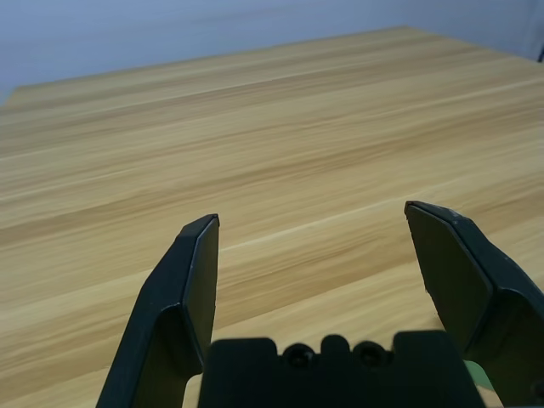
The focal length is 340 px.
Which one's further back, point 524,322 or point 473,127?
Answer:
Point 473,127
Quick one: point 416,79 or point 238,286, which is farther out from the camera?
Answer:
Point 416,79
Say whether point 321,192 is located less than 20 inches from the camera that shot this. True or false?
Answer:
True
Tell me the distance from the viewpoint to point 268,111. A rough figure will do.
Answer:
19 inches
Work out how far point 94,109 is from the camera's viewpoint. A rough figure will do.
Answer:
21 inches
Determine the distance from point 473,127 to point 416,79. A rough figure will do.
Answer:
7 inches
